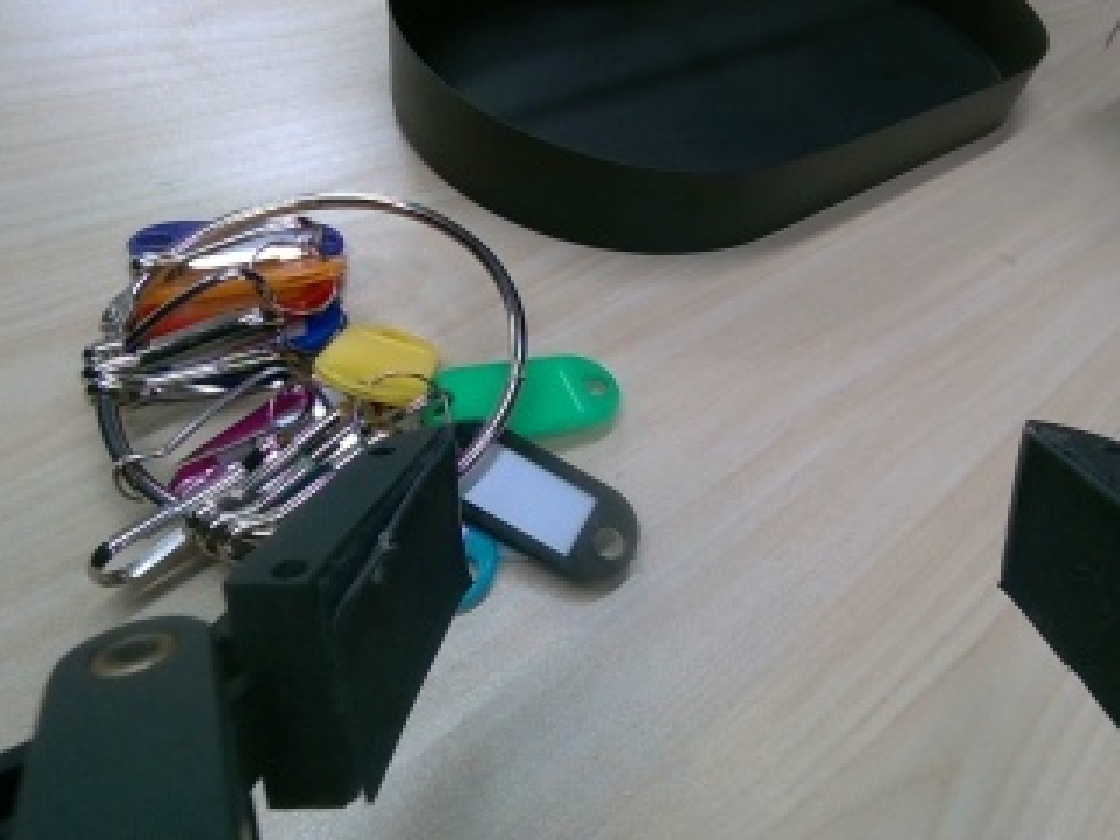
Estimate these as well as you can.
1. Getting the tray at column 652, row 127 to the yellow tag means moving it which way on screen, right or left?
(A) right
(B) left
B
2. Please say whether the yellow tag is narrow enough for gripper fingers that open to 1 centimeter.
(A) No
(B) Yes
A
3. What depth direction, closer to the camera or farther from it, takes the tray at column 652, row 127 to the yellow tag?
(A) farther
(B) closer
B
